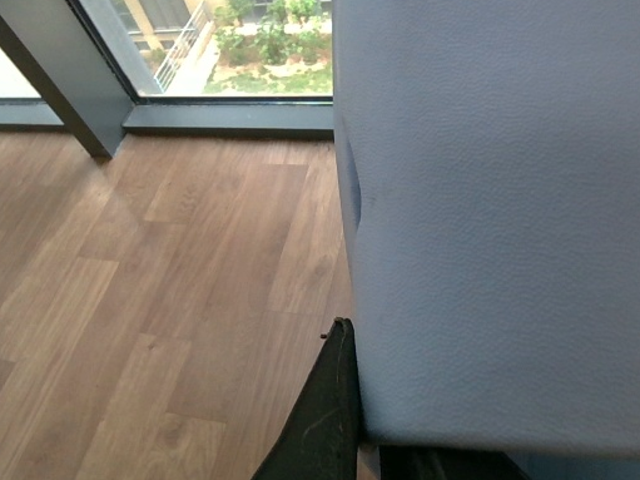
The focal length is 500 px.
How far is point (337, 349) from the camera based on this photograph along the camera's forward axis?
8.2 centimetres

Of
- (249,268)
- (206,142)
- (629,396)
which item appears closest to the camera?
(629,396)

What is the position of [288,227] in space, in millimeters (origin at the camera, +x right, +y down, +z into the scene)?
(-57, -23, 903)

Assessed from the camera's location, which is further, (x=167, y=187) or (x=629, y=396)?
(x=167, y=187)

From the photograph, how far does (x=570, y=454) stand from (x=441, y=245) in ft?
0.105

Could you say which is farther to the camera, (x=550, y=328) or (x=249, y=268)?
(x=249, y=268)

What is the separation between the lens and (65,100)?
105.0cm

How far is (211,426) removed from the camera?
2.356 feet

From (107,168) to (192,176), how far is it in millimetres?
232

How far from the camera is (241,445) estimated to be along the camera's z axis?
2.264 ft

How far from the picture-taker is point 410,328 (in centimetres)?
7.0

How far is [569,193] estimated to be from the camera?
0.066 metres

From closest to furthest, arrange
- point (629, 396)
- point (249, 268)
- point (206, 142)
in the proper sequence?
point (629, 396) → point (249, 268) → point (206, 142)

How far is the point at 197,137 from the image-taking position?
1142 millimetres

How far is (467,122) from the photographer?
0.069m

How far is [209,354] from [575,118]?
778mm

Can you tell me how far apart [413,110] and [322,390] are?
4.3 cm

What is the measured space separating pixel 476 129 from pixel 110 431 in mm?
825

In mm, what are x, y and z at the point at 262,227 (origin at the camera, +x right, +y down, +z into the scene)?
(-106, -23, 917)

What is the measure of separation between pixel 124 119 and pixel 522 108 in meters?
1.280

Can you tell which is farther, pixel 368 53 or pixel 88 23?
pixel 88 23

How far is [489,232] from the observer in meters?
0.067

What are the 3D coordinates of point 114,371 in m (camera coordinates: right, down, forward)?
(-0.336, 0.215, 0.816)
